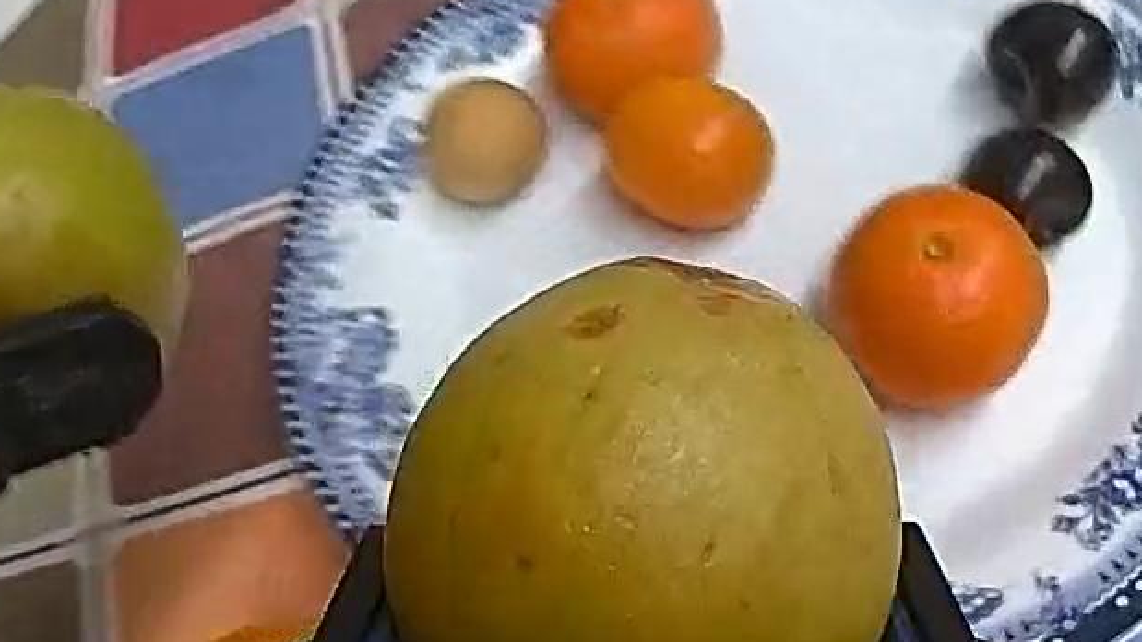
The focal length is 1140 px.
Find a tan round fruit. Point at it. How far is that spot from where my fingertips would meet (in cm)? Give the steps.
Where the fingertips would meet: pixel (650, 562), depth ≈ 12.9 cm
Tan round fruit: pixel (648, 495), depth ≈ 8.6 cm
Forward = object depth − fingertip depth = 8.6 − 12.9 = -4.3 cm
Right of the fingertips ≈ -0.1 cm
Down from the fingertips ≈ -1.8 cm
Straight-line distance = √(forward² + right² + down²) = √((-4.3)² + (-0.1)² + (-1.8)²) = 4.7 cm
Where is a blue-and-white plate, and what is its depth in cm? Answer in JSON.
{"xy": [1089, 487], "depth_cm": 18.5}
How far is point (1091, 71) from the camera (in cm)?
22.8
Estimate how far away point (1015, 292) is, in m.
0.189
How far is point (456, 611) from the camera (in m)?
0.090
